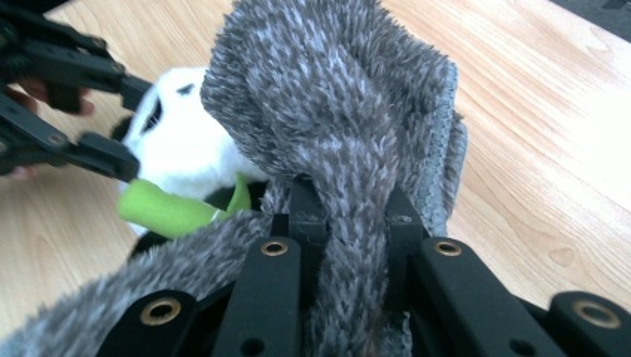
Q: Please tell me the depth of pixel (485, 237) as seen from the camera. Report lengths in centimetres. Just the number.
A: 21.4
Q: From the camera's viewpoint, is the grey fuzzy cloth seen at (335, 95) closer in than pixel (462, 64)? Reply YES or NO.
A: YES.
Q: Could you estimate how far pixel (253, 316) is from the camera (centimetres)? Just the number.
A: 5.1
